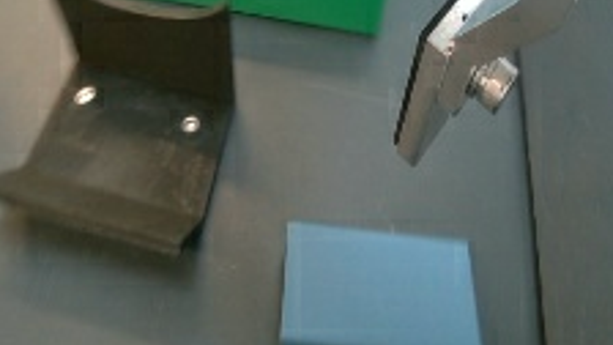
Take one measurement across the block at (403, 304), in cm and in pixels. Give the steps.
Actual span ≈ 9.7 cm
Opposite edges: (287, 292), (474, 312)
Span in pixels = √((474 − 287)² + (312 − 292)²) = 188 px
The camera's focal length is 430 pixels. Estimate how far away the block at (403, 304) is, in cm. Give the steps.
Depth = focal length × actual span / span in pixels = 430 × 9.7 / 188 = 22.2 cm
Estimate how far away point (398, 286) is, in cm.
22.2
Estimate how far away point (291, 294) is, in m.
0.217
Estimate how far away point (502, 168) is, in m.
0.295
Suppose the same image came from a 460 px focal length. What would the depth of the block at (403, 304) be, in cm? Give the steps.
Depth = focal length × actual span / span in pixels = 460 × 9.7 / 188 = 23.7 cm
